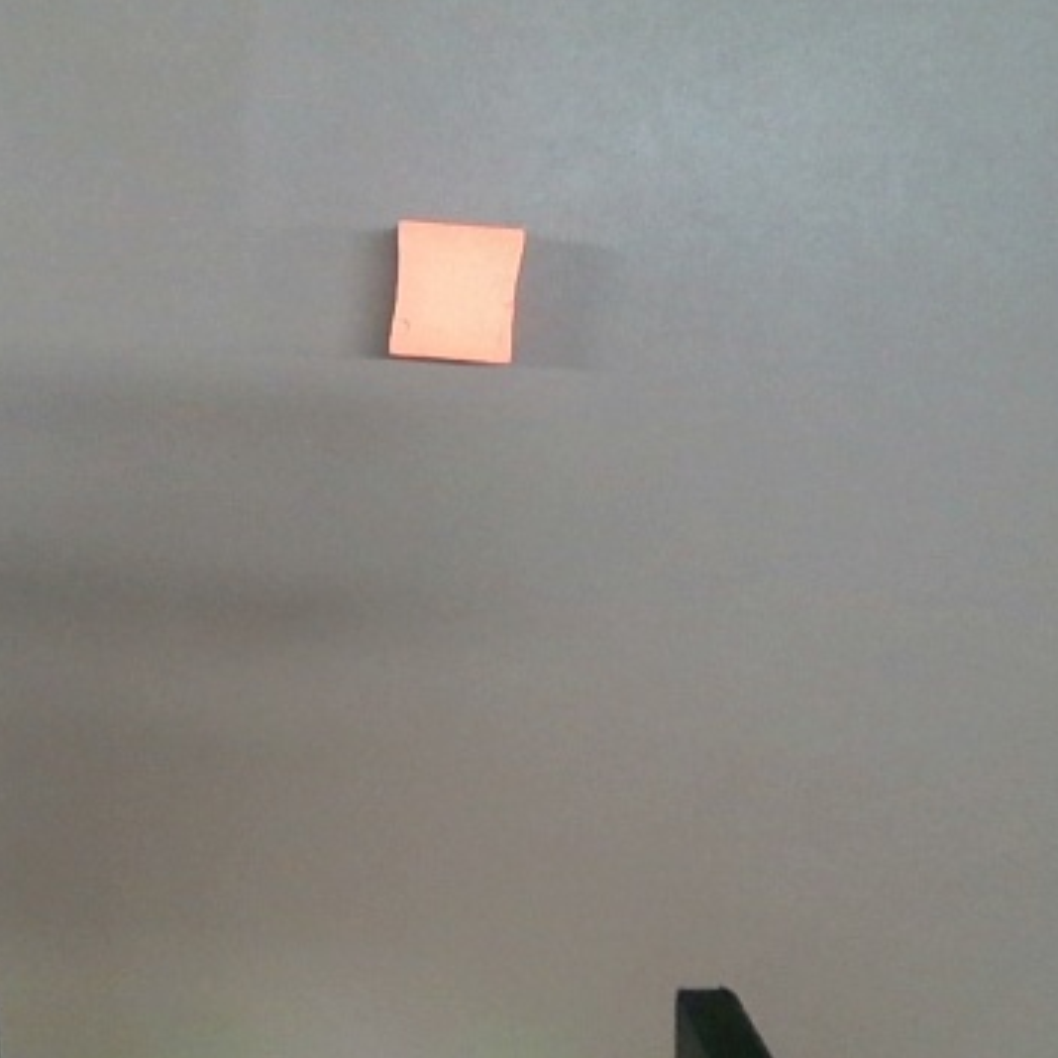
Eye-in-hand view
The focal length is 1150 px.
Find the distance between the orange block seen at (x=456, y=265) and the camera. A rough figure will do.
=> About 54cm
Would the orange block seen at (x=456, y=265) make it through a 3.1cm-wide passage?
=> No
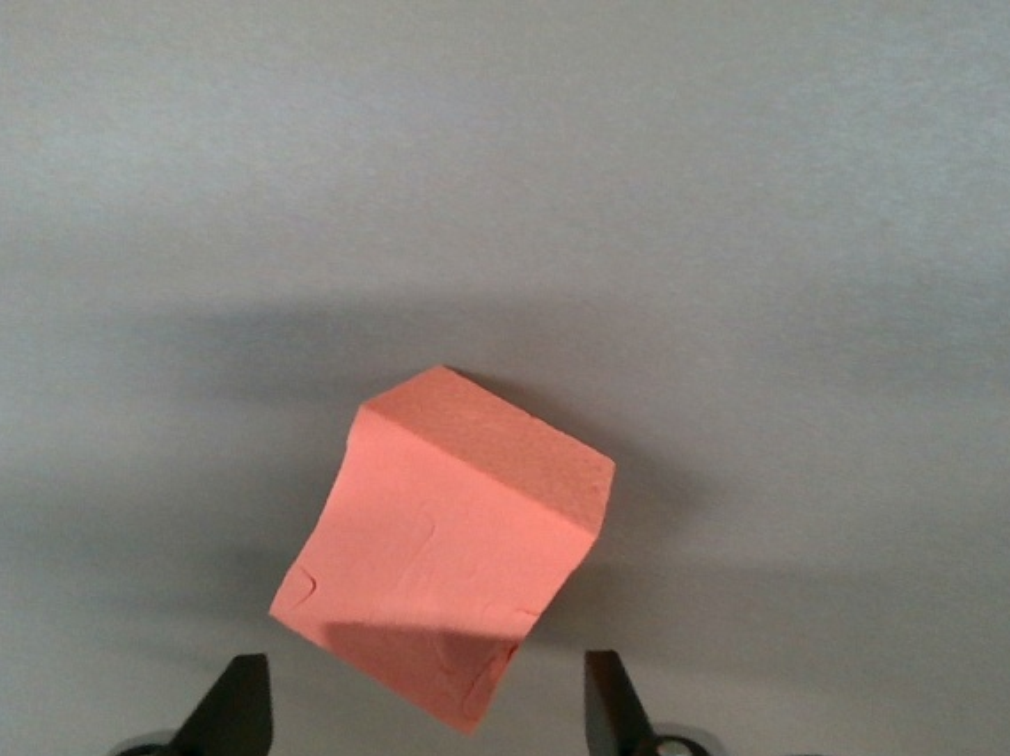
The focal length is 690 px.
Find the distance between the orange block seen at (x=465, y=506) and the camera. A rough figure will do.
=> About 15cm
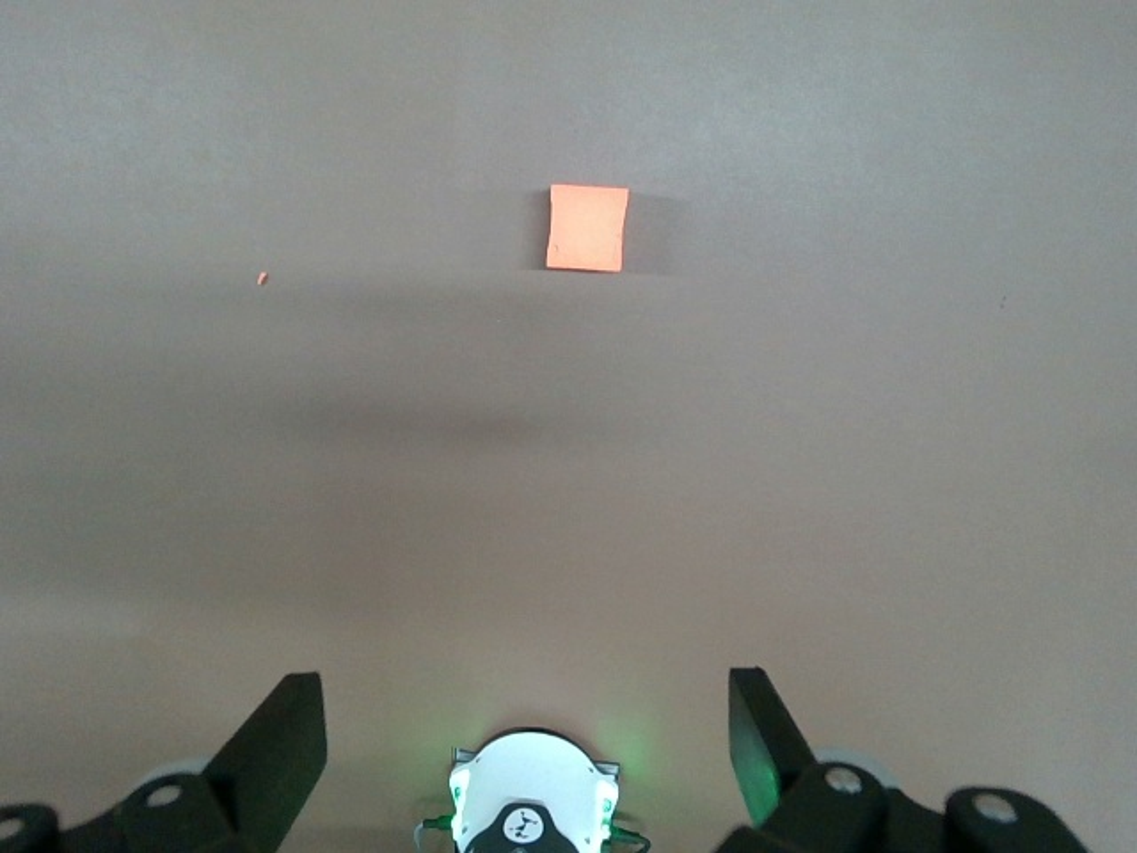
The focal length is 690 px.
Find the distance between the orange block seen at (x=587, y=235) and the camera. A rough figure will do.
=> About 53cm
